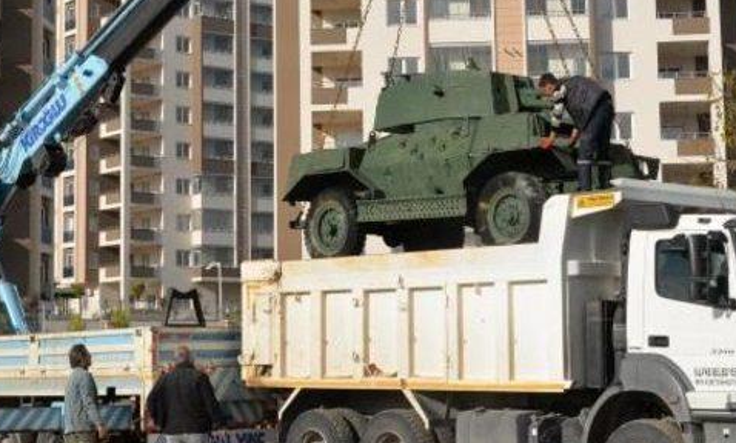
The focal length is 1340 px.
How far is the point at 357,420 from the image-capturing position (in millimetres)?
13966

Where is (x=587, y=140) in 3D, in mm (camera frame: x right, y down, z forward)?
(2219, -818, 13582)

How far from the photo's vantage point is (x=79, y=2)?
79.8m

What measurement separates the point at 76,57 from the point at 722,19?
43.5 m

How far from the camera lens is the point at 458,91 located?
16.0 m

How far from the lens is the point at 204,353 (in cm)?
1473

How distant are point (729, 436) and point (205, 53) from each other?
70301mm

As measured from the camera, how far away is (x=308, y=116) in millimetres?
52673

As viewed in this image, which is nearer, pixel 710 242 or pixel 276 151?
pixel 710 242

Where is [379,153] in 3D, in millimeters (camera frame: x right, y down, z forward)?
(142, -845, 16558)

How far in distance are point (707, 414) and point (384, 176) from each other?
6.08 metres

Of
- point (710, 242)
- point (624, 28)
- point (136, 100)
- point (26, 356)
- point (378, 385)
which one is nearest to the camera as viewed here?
point (710, 242)

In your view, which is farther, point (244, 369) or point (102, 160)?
point (102, 160)

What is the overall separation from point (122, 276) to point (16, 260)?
72.2ft

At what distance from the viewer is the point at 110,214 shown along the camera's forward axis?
3073 inches

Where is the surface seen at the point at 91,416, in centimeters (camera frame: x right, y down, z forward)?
(-253, 178, 1232)

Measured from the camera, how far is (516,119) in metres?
15.0

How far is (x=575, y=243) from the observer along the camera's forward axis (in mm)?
12339

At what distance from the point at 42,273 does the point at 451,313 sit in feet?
152

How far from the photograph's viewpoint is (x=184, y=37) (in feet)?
260

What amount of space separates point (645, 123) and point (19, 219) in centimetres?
2524

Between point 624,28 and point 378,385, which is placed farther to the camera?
point 624,28

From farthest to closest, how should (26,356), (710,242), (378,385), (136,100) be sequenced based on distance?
(136,100) → (26,356) → (378,385) → (710,242)
